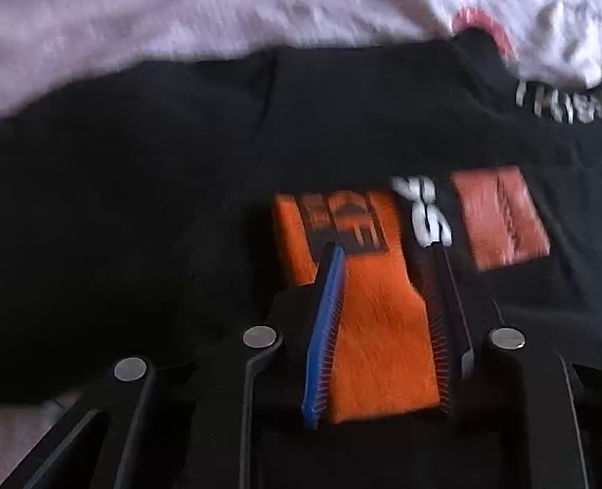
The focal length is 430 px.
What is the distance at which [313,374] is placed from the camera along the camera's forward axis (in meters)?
0.077

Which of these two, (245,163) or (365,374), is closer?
(365,374)

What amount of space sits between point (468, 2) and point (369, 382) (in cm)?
29.3

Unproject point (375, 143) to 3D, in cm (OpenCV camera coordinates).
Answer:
(3.4, -4.6, 18.8)

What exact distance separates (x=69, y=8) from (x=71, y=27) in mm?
20

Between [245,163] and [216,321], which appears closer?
[216,321]

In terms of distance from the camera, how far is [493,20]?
10.94 inches

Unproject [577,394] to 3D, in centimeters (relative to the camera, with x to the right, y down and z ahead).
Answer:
(4.7, 3.0, 6.3)

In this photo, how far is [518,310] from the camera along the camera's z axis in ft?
0.548

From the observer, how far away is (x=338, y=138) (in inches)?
7.30

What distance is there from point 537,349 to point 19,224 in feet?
0.601

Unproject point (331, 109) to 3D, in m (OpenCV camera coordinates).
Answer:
(0.013, -0.062, 0.192)

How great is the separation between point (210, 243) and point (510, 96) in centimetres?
19.2

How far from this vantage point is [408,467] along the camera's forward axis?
0.136m

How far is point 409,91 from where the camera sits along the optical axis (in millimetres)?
206

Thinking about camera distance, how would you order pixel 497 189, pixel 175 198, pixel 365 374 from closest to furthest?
1. pixel 365 374
2. pixel 175 198
3. pixel 497 189

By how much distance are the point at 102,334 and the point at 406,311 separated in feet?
0.356

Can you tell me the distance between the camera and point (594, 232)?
19.0cm

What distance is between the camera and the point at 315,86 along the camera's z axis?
19.7 centimetres

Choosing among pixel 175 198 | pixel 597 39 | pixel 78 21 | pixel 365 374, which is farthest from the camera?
pixel 597 39

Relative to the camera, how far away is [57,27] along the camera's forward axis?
204 mm

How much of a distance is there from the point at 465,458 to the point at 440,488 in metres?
0.016
